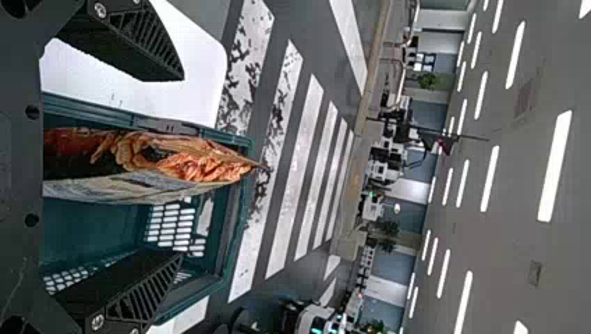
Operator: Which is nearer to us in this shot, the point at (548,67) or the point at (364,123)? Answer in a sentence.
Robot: In this photo, of the point at (548,67) and the point at (364,123), the one closer to the camera is the point at (548,67).
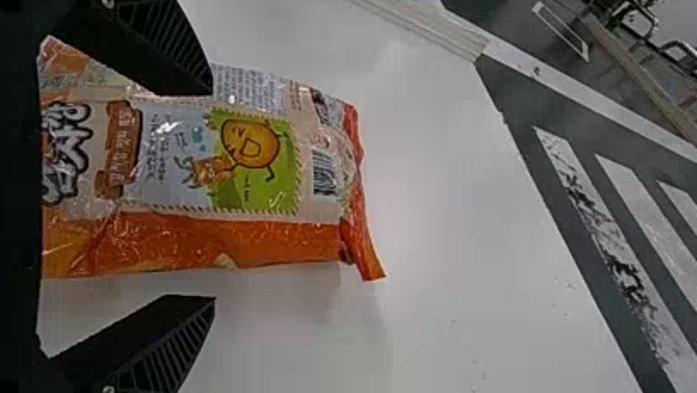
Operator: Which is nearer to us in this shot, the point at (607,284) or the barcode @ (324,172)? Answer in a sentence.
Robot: In this photo, of the point at (607,284) and the barcode @ (324,172), the one closer to the camera is the barcode @ (324,172).
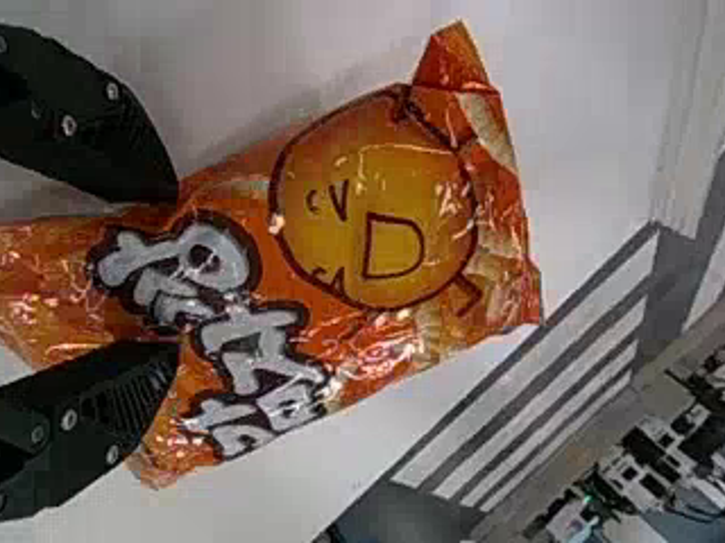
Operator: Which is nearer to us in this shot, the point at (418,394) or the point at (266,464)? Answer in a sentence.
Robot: In this photo, of the point at (418,394) and the point at (266,464), the one closer to the camera is the point at (266,464).
